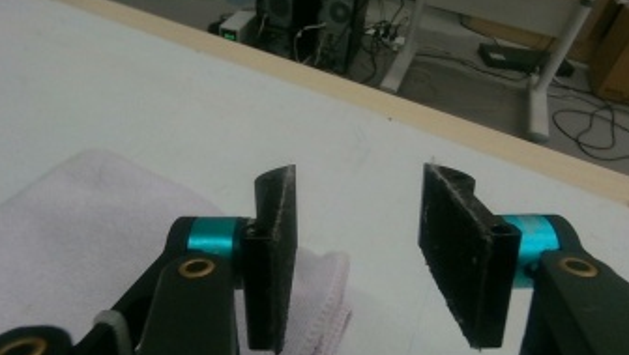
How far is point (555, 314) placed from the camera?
6.1cm

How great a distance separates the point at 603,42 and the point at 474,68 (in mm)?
618

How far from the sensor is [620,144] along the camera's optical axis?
1.558m

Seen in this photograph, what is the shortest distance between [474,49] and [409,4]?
50.6 centimetres

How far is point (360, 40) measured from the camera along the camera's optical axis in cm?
181.4

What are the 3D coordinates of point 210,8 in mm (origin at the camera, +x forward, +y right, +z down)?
(2040, -518, -844)

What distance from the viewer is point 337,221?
0.824 feet

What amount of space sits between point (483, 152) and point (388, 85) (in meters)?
1.287

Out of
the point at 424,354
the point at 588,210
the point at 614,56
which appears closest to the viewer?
the point at 424,354

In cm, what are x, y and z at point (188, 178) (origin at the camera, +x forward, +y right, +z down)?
(26.5, -8.2, 0.1)

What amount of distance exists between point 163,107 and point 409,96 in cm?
145.2

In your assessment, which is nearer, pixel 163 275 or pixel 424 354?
pixel 163 275

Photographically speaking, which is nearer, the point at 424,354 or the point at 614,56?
the point at 424,354

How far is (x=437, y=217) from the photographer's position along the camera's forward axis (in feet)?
0.312

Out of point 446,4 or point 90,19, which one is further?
point 446,4

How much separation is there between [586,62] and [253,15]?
1.669 m

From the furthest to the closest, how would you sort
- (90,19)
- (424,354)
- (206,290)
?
(90,19) → (424,354) → (206,290)

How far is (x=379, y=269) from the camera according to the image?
227 millimetres

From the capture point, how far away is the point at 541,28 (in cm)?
155.7

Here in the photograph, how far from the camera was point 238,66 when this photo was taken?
0.385 m

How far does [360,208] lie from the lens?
26.1 centimetres

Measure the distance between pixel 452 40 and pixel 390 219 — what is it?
83.42 inches

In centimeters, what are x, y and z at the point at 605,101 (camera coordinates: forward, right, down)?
(180.5, 130.3, -34.0)
